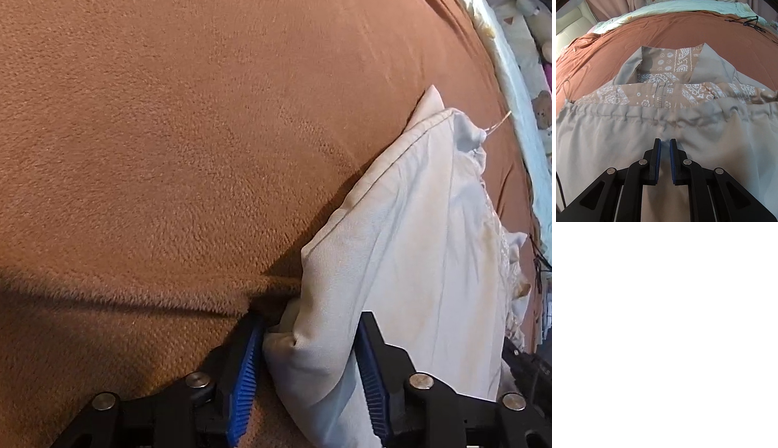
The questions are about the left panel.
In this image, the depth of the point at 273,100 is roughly 12.6 centimeters.
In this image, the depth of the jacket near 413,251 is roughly 14.9 centimeters.
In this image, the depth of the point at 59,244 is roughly 7.1 centimeters.
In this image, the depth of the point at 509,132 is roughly 56.8 centimeters.
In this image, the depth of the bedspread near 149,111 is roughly 9.2 centimeters.
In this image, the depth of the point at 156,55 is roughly 9.3 centimeters.
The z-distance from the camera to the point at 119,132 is 8.5 centimeters.
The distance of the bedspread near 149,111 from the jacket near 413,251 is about 13.3 centimeters.
